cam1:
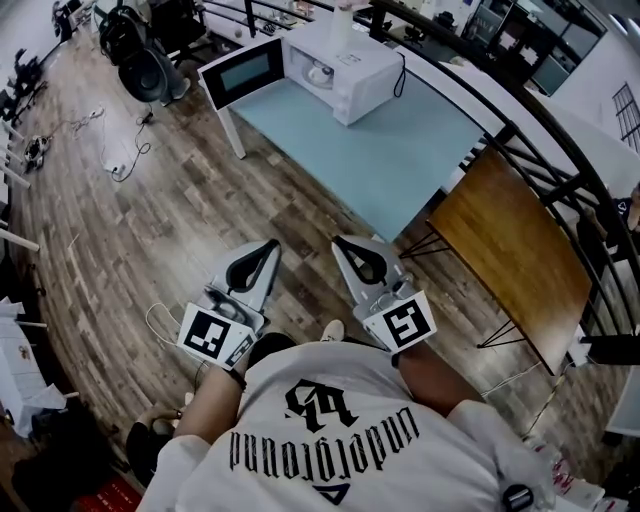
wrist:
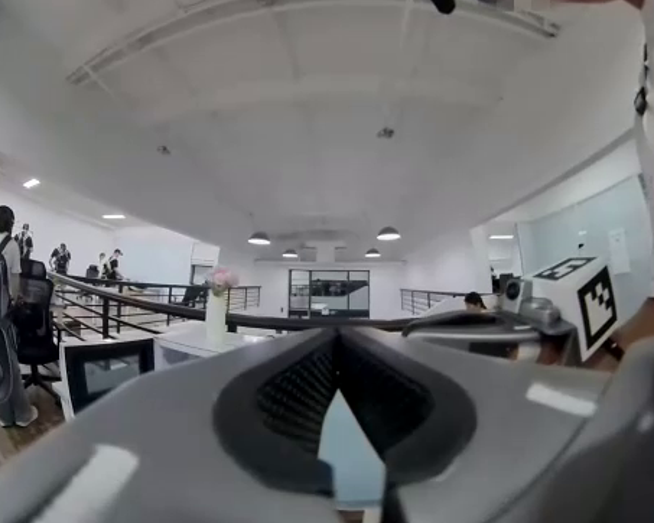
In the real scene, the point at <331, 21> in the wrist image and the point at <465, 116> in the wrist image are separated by 7.6 feet, point to point.
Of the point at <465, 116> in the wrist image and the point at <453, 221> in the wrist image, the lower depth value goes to the point at <465, 116> in the wrist image.
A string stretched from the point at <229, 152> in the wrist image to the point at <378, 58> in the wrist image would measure 9.9 feet.
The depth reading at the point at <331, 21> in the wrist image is 4.4 feet.
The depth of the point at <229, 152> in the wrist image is 11.6 feet.
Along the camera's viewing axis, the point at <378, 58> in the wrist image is 5.7 feet out.
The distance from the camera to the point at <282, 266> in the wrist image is 28.1 feet.
